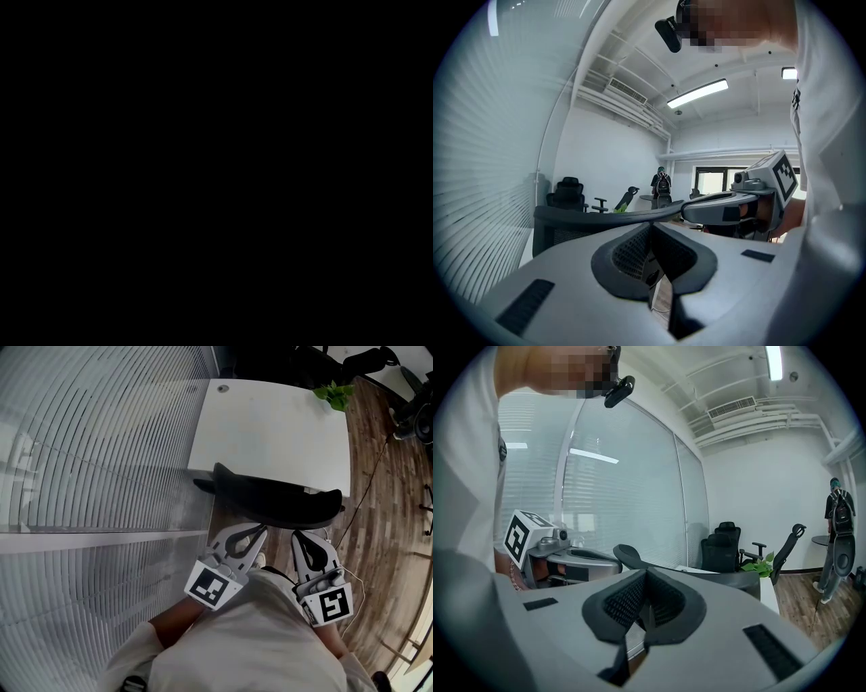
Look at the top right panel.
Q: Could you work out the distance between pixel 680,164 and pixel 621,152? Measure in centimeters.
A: 185.1 cm
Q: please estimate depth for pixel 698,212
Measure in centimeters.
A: 11.7 cm
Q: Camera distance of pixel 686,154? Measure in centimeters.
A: 277.4 cm
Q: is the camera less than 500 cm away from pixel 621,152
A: Yep
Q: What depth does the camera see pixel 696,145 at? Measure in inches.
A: 109.4 in
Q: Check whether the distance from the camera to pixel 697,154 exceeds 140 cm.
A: Yep
